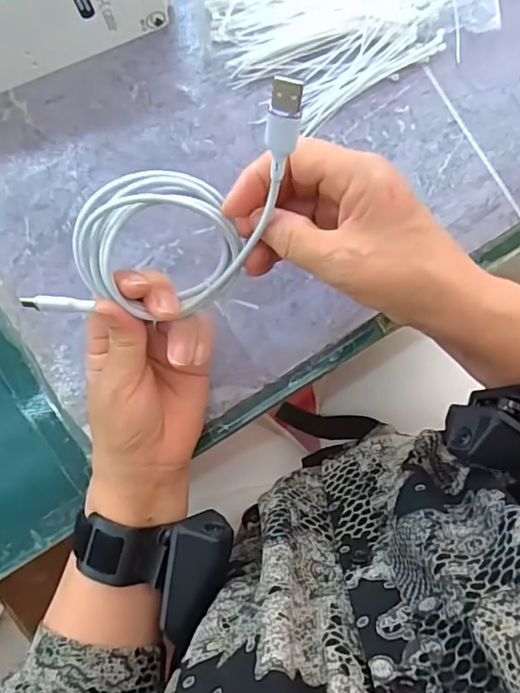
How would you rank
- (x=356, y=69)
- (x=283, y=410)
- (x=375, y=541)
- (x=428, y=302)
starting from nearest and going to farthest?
(x=428, y=302)
(x=375, y=541)
(x=356, y=69)
(x=283, y=410)

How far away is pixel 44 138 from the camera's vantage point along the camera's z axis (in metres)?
0.371

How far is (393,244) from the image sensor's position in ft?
0.795

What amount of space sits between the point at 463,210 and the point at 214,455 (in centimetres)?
33.3

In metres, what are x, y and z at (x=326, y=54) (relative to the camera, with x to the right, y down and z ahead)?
(0.045, -0.199, 0.363)

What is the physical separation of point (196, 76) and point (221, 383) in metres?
0.213

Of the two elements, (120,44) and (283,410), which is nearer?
(120,44)

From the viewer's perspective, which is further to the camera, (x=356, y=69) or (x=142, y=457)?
(x=356, y=69)

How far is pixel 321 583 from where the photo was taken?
0.272m

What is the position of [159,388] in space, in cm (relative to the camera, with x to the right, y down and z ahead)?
(-5.9, 2.5, 31.4)

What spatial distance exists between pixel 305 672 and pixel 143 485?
0.141 meters

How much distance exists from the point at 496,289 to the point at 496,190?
0.486 feet

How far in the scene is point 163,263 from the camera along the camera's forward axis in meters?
0.369

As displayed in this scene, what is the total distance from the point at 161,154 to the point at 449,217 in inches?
8.08

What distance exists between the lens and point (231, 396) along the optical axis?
369 millimetres

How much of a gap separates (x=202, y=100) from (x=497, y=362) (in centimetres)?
26.0

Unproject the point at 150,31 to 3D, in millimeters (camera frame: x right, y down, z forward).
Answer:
(-76, -218, 369)

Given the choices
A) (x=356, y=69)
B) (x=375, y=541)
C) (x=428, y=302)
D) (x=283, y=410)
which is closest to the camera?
(x=428, y=302)

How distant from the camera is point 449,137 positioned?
0.373 m

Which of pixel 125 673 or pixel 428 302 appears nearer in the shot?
pixel 428 302

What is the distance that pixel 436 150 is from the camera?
0.372 meters

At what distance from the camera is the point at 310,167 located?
0.253 m

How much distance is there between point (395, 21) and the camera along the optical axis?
1.173ft
